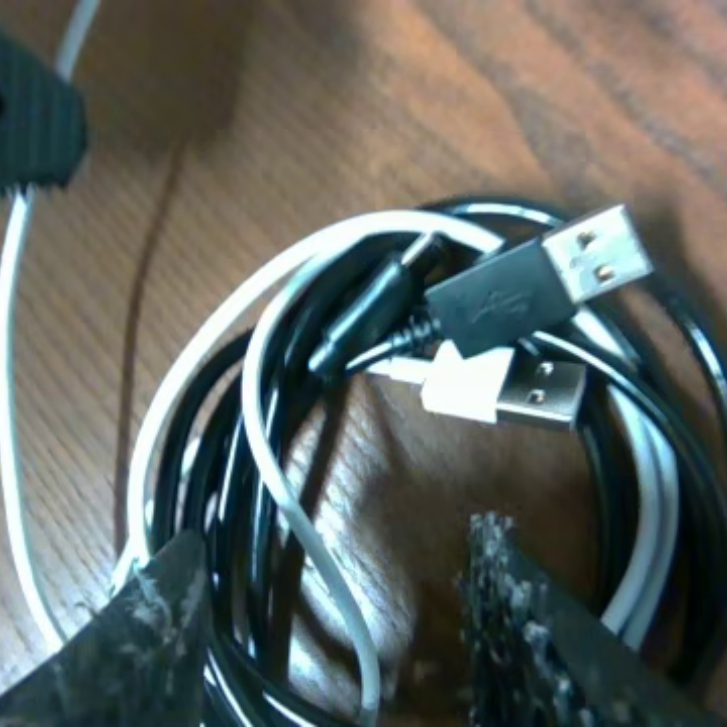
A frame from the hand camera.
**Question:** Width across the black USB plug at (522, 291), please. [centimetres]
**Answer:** 1.3 centimetres

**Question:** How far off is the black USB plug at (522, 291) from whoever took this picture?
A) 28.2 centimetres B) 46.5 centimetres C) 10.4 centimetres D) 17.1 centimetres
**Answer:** C

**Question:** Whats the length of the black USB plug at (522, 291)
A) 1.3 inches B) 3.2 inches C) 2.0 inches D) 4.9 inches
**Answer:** A

